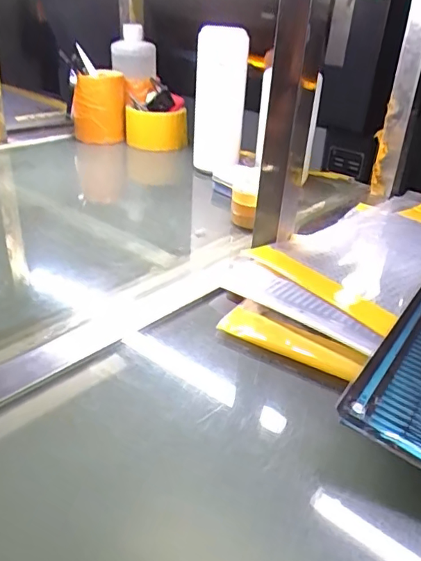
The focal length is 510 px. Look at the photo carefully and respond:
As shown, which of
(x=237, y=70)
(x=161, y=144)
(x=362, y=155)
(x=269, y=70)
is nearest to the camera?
(x=269, y=70)

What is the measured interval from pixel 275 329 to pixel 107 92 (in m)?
0.51

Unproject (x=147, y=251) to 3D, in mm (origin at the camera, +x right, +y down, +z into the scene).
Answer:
(-60, -27, 483)

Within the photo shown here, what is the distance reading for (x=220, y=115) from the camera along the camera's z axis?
2.089 feet

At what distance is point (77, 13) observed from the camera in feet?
3.06

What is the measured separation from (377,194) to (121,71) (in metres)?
0.40

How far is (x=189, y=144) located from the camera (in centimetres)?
69.6

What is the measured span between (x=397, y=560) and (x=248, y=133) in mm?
523

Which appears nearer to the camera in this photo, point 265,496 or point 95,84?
point 265,496

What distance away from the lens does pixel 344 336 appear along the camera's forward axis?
0.36 m

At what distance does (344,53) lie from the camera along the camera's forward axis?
3.347 ft

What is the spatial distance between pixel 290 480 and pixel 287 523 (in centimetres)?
4.8

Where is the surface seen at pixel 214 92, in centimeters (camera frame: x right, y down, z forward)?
(0.5, -23.1, 62.8)

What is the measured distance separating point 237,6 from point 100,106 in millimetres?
228

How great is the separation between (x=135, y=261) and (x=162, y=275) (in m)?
0.04

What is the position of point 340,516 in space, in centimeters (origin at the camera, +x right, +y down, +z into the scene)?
(14.3, 25.9, 55.1)

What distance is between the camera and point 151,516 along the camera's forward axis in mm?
578

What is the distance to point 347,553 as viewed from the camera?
0.53 m

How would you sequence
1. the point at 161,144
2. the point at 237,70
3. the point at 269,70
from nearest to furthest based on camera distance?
the point at 269,70
the point at 237,70
the point at 161,144

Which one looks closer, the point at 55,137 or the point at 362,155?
the point at 55,137

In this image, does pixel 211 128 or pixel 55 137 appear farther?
pixel 55 137

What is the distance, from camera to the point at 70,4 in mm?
963

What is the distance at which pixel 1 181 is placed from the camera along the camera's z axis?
0.73 meters
